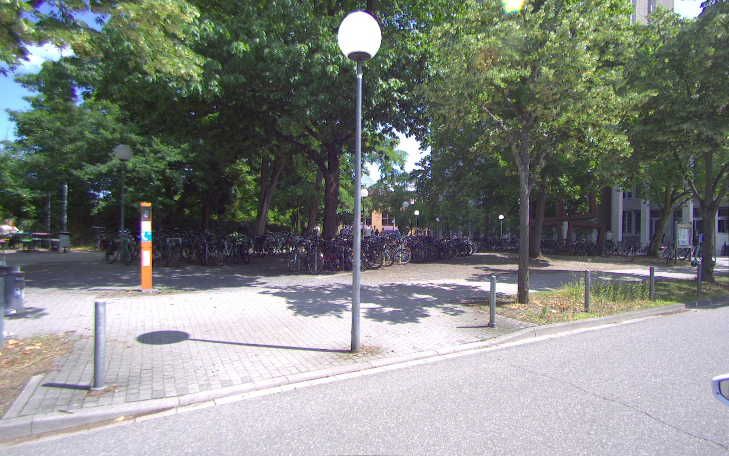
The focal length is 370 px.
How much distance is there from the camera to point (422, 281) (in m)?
9.84

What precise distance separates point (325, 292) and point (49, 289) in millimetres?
5213

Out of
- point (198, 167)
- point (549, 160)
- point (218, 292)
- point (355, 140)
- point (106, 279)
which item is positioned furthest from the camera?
point (198, 167)

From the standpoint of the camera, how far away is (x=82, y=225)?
74.4ft

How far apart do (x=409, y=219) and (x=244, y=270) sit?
6228 cm

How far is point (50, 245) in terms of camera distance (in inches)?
679

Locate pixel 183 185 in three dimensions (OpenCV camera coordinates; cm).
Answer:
(-1162, -273, 2366)

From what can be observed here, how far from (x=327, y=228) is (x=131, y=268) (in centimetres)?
794

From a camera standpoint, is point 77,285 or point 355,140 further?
point 77,285

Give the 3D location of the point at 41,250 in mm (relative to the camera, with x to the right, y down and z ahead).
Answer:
(-12816, 763, 14693)

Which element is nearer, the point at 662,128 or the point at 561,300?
the point at 561,300

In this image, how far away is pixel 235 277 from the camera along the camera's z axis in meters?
9.52

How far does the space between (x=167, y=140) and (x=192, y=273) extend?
15.2 metres

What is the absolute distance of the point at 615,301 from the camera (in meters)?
8.05

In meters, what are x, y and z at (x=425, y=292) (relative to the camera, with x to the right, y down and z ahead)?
(1.26, 1.30, 8.16)

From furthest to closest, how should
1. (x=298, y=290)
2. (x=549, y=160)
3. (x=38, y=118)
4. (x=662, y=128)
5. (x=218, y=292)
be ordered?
1. (x=38, y=118)
2. (x=549, y=160)
3. (x=662, y=128)
4. (x=298, y=290)
5. (x=218, y=292)

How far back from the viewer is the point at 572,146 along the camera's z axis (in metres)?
8.77

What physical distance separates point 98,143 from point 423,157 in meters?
24.3

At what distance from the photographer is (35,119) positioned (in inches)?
1014

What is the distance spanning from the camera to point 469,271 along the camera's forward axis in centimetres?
1232

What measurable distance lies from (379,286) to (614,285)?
621 centimetres

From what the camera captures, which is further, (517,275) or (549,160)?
(549,160)

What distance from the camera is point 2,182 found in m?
22.0
